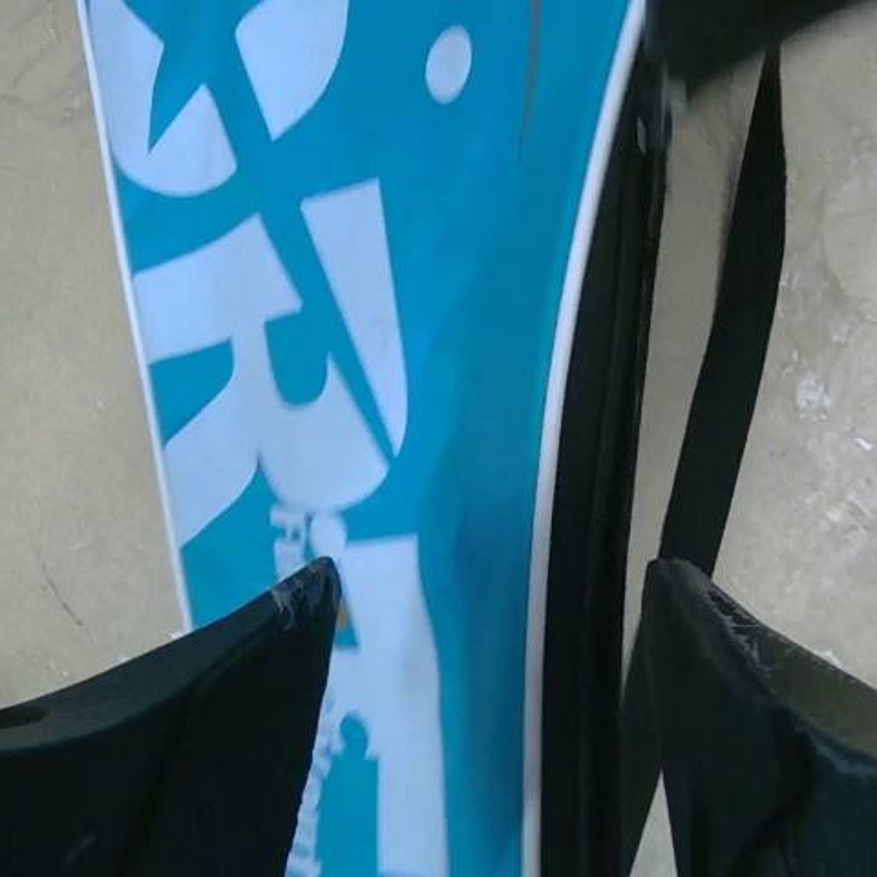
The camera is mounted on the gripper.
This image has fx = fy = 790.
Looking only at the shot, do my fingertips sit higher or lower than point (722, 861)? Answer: higher
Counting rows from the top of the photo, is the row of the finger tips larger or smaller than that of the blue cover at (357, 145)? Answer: larger
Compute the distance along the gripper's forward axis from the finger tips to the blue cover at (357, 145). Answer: roughly 0.099 m
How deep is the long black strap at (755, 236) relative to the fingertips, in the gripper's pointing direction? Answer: roughly 0.135 m
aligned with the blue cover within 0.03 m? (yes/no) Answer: no
